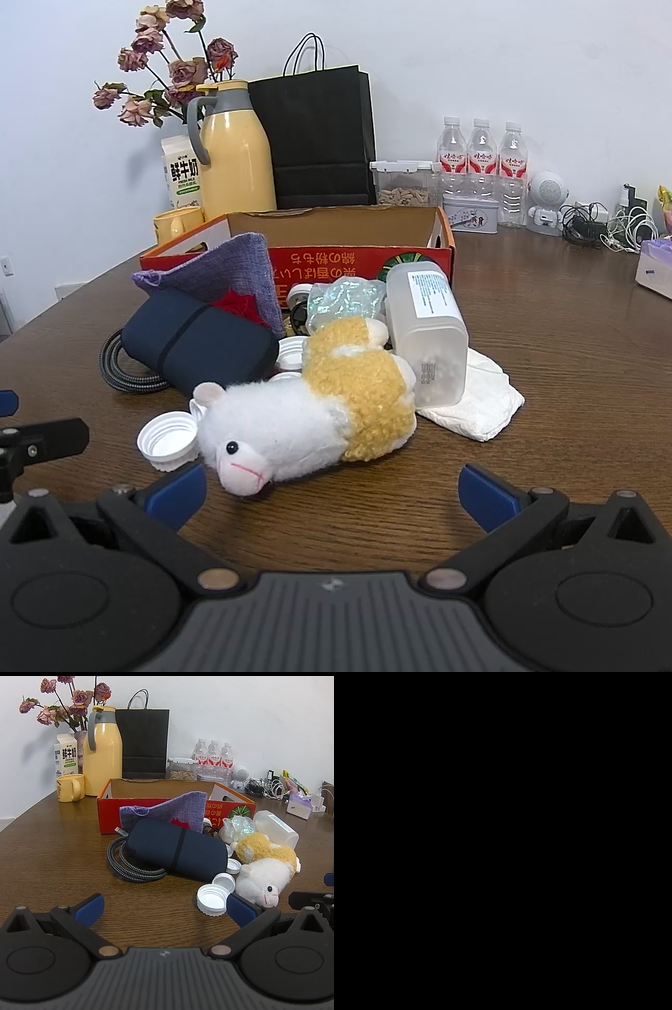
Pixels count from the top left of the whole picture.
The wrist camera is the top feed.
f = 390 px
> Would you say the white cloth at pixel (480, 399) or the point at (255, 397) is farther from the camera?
the white cloth at pixel (480, 399)
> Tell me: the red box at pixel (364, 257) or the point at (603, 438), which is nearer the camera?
the point at (603, 438)
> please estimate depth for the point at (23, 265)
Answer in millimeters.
roughly 1240 millimeters
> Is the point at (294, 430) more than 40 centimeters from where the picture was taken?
no
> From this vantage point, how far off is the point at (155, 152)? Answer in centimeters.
roughly 90.4 centimeters
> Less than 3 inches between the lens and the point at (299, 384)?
no
